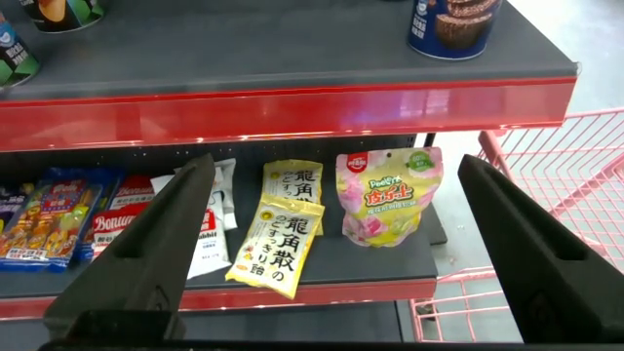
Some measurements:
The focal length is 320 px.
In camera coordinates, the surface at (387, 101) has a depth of 25 cm.
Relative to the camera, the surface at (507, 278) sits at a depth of 10 cm.
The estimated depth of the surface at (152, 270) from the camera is 8 cm.
